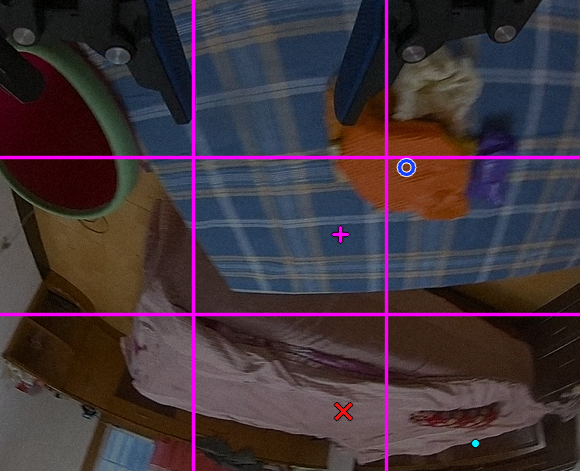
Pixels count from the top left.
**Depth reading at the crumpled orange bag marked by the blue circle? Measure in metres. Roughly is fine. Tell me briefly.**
0.22 m or so.

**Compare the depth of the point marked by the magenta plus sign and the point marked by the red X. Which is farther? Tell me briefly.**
Farther: the point marked by the red X

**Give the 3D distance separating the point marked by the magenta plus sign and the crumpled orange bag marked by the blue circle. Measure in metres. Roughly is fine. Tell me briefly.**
Around 0.15 m, point to point.

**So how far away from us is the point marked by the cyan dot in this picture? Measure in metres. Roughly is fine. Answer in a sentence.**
Its depth is about 1.58 m.

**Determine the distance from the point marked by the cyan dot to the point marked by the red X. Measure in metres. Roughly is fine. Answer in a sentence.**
I'd say 1.15 m.

